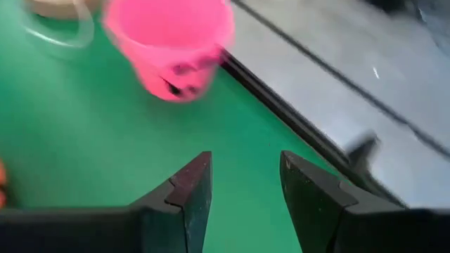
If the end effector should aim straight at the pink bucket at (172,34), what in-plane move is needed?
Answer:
Left by 0.094 m and up by 0.063 m.
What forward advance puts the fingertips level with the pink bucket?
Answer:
0.298 m.
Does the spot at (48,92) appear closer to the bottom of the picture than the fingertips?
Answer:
No.
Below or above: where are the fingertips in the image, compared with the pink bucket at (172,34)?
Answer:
Below.
